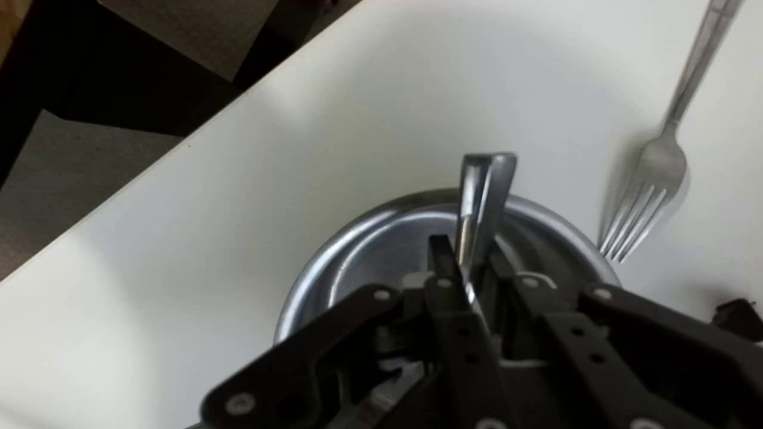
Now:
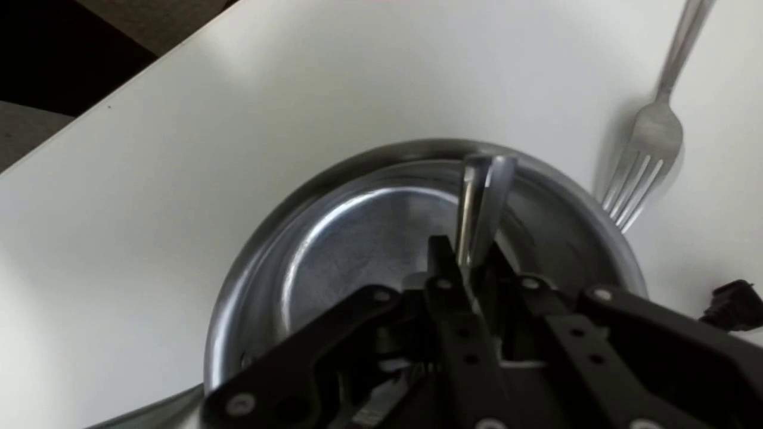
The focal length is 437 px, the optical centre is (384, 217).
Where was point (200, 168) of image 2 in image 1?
[262, 195]
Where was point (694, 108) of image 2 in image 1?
[699, 141]
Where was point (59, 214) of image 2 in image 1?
[152, 232]
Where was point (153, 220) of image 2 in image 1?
[224, 237]
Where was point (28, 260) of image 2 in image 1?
[127, 268]
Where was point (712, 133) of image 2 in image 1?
[716, 164]
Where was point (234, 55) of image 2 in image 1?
[290, 101]
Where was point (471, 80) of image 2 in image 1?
[491, 119]
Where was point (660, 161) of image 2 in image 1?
[664, 190]
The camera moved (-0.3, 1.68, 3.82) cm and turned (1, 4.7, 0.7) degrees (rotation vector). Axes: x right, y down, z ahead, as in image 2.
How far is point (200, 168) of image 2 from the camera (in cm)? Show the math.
Match in image 1: (262, 195)
Lens distortion: small
Without the rotation = (262, 195) rotated by (-1, -4.7, -0.7) degrees = (222, 204)
Parallax in y = 204 − 168 = 36 px
Pixels from centre = 204 − 217 = -13 px
Depth = (focal length × move down − pixels from centre × move ahead) / parallax = (437 × 1.68 − (-13) × 3.82) / 36 = (734.16 − (-49.66)) / 36 = 783.82 / 36 = 21.8 cm
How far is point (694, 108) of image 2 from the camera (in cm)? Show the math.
Match in image 1: (699, 141)
Lens distortion: small
Without the rotation = (699, 141) rotated by (-1, -4.7, -0.7) degrees = (646, 149)
Parallax in x = 646 − 694 = -48 px
Pixels from centre = 646 − 384 = 262 px
Depth = (focal length × move right − pixels from centre × move ahead) / parallax = (437 × (-0.3) − 262 × 3.82) / (-48) = (-131.1 − 1000.84) / (-48) = -1131.94 / (-48) = 23.6 cm
